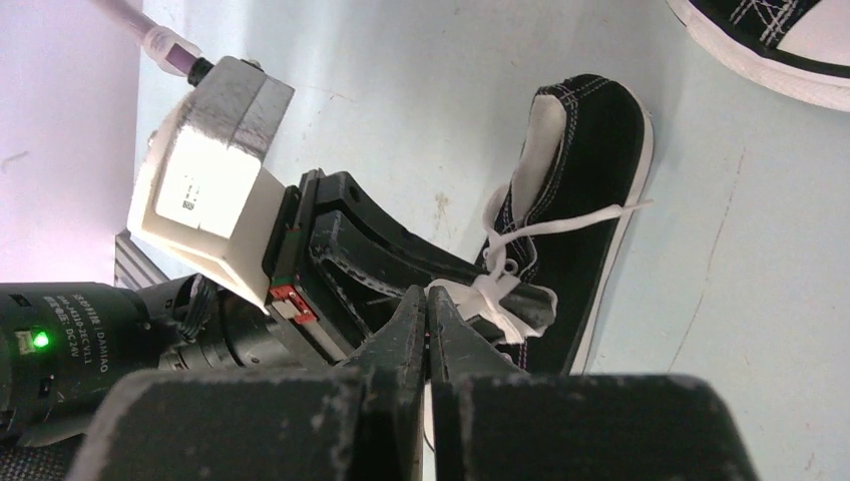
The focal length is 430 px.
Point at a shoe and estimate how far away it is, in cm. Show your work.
Location: (558, 214)
Opposite edges: (504, 333), (633, 96)
Span in pixels = √((633 − 504)² + (333 − 96)²) = 270 px
Real span ≈ 12.6 cm
Depth = focal length × real span ÷ span in pixels = 430 × 12.6 ÷ 270 = 20.1 cm
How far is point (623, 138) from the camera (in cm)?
20.2
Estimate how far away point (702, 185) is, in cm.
21.4
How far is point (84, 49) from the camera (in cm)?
53.2
